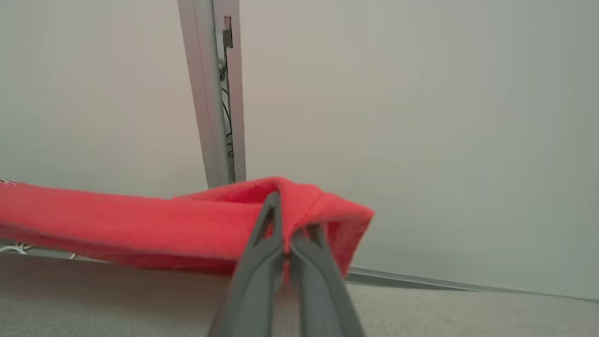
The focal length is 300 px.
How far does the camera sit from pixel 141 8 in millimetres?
347

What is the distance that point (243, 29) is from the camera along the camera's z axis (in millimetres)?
360

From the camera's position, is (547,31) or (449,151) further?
(449,151)

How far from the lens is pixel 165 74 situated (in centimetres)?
38.9

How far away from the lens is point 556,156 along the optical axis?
0.426m

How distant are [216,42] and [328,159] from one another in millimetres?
218

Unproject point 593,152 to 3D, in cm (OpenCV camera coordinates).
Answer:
(40.9, -2.2, 41.7)

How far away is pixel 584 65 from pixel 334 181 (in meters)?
0.337

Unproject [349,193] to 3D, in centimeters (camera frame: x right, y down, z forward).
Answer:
(8.0, 4.1, 49.1)

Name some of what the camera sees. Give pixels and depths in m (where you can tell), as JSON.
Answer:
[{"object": "vertical metal post", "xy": [211, 90], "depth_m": 0.405}, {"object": "garment", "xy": [82, 224]}]

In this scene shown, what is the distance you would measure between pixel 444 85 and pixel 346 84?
0.396ft

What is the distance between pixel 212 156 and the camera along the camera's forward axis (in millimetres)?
466

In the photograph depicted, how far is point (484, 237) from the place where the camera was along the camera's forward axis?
52.2cm

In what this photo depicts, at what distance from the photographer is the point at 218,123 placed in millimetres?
434

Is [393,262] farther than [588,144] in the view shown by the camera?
Yes

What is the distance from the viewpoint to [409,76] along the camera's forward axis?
0.379 metres

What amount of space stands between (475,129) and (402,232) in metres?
0.211

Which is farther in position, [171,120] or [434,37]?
[171,120]
